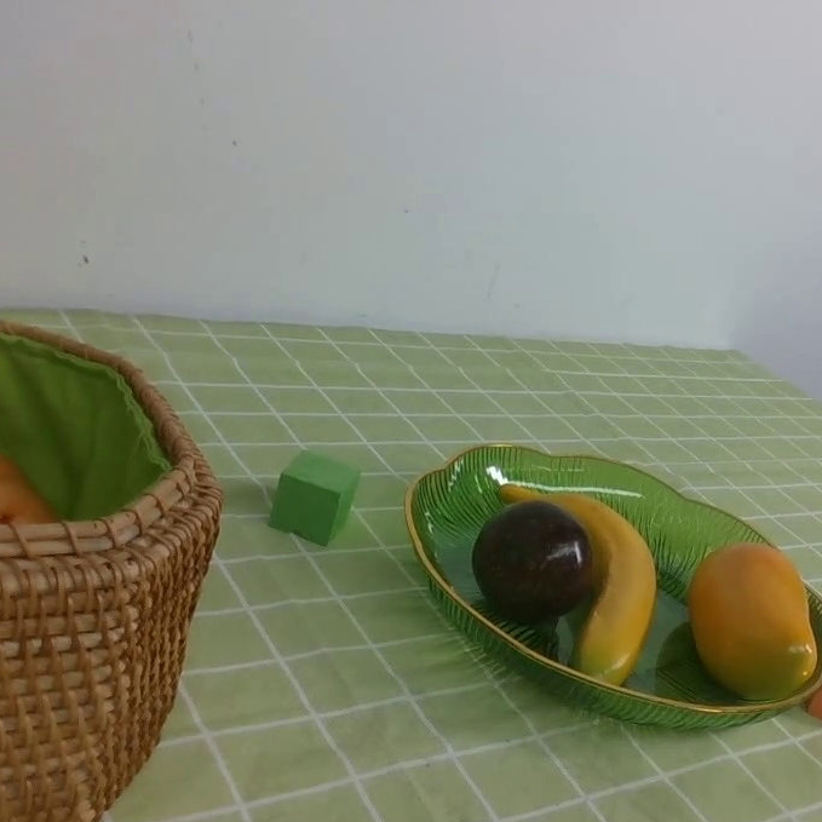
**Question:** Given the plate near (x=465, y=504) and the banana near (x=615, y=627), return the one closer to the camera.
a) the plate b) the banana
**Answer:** b) the banana

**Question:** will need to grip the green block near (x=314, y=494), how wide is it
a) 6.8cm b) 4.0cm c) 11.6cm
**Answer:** b) 4.0cm

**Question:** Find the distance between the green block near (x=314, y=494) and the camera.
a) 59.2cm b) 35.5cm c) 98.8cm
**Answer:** a) 59.2cm

